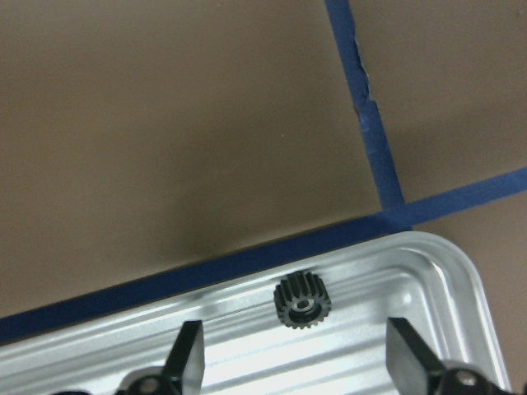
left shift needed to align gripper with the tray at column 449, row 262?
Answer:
Nope
